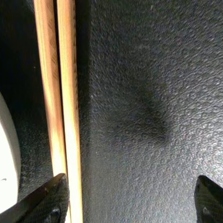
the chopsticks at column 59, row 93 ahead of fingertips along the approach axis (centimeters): 1.9
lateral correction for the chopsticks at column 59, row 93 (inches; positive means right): -1.3
